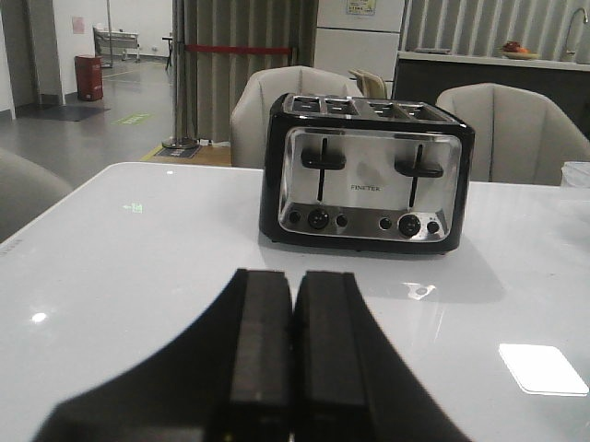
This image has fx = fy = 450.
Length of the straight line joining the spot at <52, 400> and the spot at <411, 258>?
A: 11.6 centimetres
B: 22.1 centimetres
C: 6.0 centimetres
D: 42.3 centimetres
D

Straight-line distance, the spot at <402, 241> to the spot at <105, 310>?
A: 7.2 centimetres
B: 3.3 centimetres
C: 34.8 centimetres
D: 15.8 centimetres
C

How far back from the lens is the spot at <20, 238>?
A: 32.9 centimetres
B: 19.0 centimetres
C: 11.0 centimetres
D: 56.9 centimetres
D

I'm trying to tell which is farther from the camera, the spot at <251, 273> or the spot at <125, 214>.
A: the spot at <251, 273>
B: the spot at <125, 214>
B

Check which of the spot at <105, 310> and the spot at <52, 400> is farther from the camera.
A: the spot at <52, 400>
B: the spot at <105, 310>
B

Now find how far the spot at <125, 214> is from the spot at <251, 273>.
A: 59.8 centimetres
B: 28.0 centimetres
A

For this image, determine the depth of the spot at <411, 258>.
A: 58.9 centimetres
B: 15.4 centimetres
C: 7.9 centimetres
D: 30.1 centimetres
A

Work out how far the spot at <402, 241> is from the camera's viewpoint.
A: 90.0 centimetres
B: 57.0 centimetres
B

